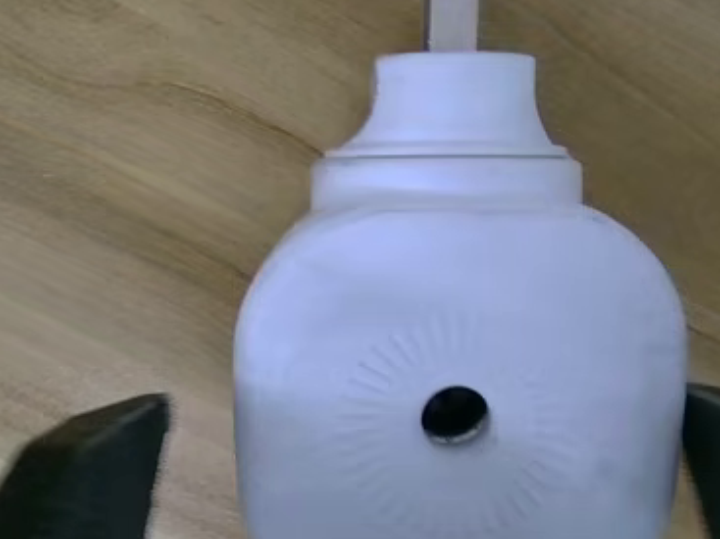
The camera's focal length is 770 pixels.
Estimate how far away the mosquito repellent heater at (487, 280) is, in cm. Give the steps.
Actual span ≈ 4.8 cm
Edges: (254, 280), (669, 280)
Apparent span = 669 - 254 = 415 px
Distance from the camera = focal length * actual span / apparent span = 770 * 4.8 / 415 = 8.9 cm
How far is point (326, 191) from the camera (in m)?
0.09
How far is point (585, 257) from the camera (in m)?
0.09
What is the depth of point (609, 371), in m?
0.09
